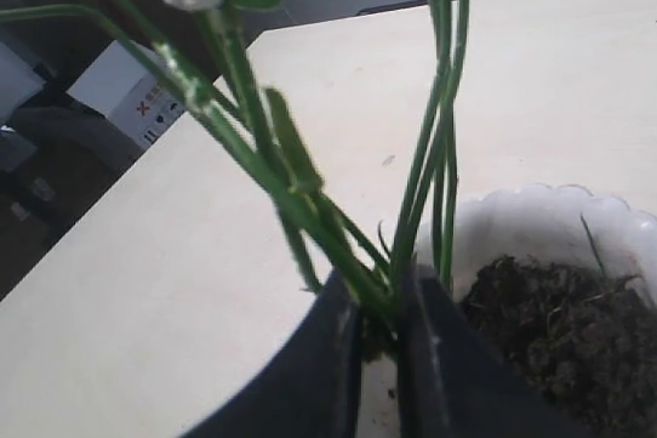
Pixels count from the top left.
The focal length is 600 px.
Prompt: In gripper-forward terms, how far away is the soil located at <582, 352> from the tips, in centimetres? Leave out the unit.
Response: 4.0

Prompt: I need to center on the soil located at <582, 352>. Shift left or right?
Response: right

